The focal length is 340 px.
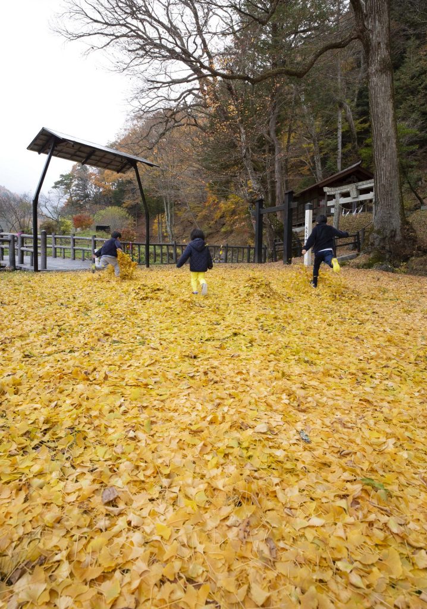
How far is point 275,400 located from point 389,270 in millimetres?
9014

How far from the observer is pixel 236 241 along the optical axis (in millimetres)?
29953

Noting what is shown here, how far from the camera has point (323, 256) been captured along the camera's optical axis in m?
7.39

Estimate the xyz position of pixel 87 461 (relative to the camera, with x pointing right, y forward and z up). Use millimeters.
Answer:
(-802, 2125, -994)

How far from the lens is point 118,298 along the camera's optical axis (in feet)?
22.2

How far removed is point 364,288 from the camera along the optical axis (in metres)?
7.73

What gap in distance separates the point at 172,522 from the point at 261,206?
14.9 m

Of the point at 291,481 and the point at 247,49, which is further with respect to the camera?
the point at 247,49

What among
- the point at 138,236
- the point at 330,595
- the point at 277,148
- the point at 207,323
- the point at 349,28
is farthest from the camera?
the point at 138,236

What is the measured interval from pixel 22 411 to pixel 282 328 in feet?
11.5

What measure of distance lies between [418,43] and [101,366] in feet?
87.8

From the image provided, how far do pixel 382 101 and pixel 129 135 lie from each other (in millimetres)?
18661

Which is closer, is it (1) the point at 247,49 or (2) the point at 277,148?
(1) the point at 247,49

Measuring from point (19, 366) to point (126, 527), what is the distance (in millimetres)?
2357

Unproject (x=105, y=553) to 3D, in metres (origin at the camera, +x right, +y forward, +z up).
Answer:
(-0.49, 1.52, -1.13)

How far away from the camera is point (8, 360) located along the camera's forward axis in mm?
3551

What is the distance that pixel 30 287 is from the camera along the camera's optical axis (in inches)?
314

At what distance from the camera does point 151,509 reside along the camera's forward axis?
1780 millimetres

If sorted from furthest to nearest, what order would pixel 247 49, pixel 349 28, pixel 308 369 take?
1. pixel 247 49
2. pixel 349 28
3. pixel 308 369

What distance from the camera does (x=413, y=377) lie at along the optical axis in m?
3.40

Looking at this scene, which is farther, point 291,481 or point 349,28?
point 349,28

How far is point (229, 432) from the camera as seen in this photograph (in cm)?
245

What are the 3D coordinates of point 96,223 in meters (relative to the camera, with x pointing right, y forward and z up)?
(-11.23, 32.19, 7.80)
